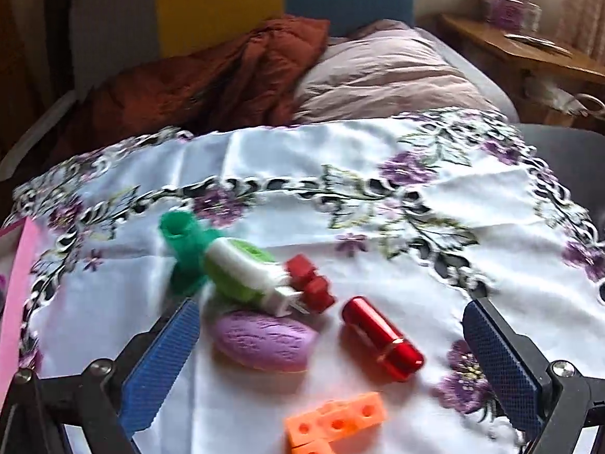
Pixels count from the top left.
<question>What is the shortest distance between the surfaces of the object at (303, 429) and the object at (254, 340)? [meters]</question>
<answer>0.031 m.</answer>
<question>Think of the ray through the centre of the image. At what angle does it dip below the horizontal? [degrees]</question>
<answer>48 deg.</answer>
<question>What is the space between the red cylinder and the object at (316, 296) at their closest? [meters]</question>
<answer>0.010 m.</answer>
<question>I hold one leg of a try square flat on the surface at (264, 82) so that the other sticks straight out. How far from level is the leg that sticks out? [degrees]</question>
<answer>45 deg.</answer>
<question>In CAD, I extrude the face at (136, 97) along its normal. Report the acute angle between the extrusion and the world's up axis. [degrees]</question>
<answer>8 deg.</answer>
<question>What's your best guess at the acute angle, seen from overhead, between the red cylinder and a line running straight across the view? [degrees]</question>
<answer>56 deg.</answer>
